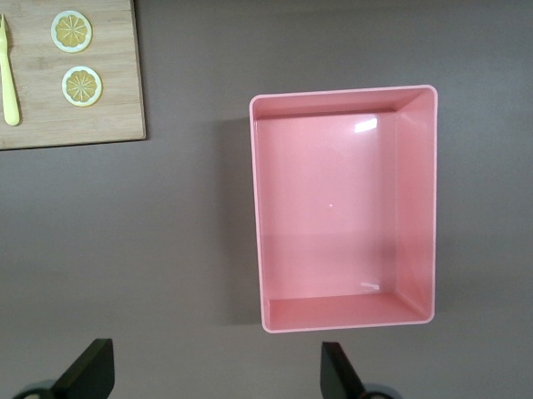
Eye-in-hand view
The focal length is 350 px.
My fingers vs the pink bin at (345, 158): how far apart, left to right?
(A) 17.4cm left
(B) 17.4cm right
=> (B)
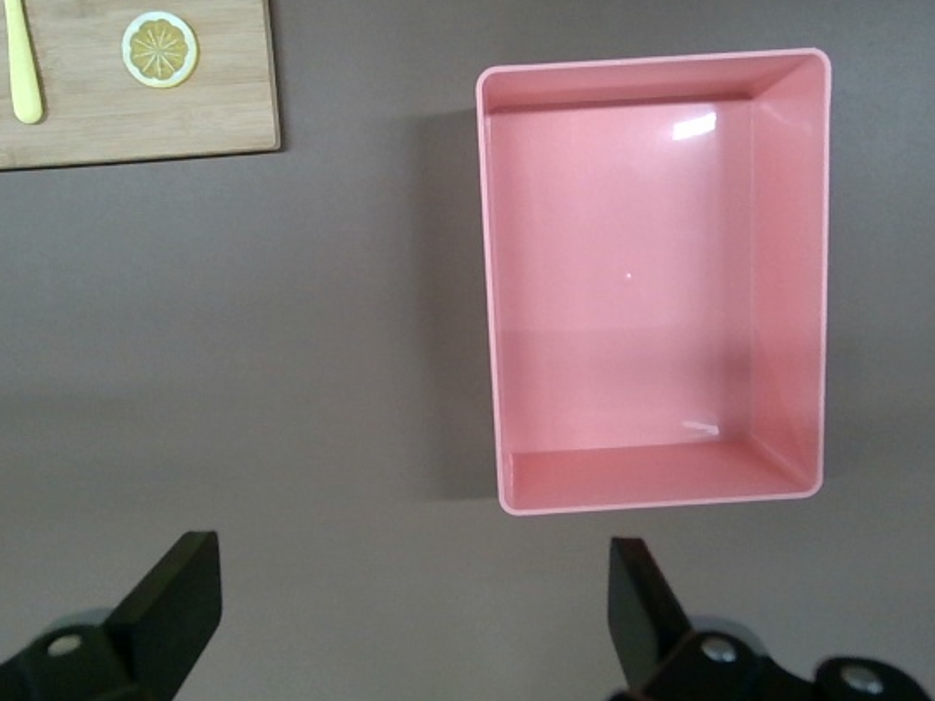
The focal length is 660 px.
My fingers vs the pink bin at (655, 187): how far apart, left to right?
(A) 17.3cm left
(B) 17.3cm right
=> (B)
